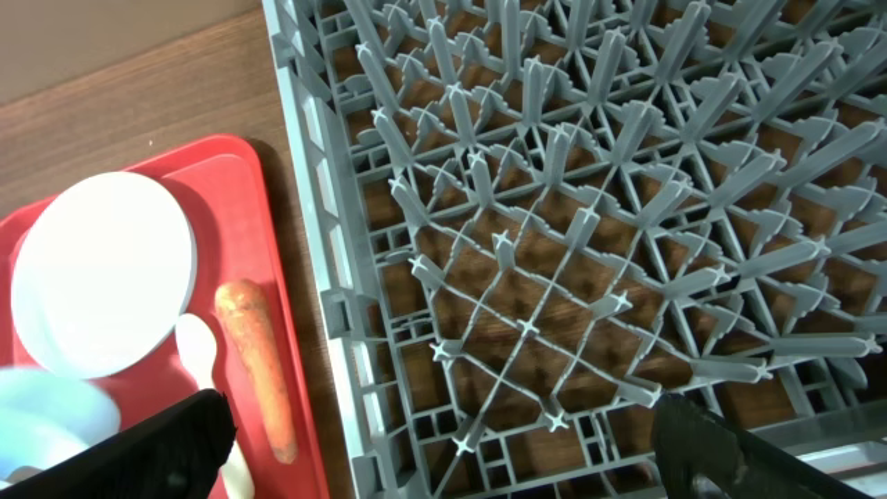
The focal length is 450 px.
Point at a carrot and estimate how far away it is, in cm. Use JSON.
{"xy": [241, 304], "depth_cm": 34.4}
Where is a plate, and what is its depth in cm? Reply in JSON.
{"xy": [106, 264], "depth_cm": 41.2}
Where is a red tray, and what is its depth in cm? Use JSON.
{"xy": [208, 172], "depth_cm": 41.6}
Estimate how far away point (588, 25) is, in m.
0.36
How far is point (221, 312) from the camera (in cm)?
34.8
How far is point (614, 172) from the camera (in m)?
0.34
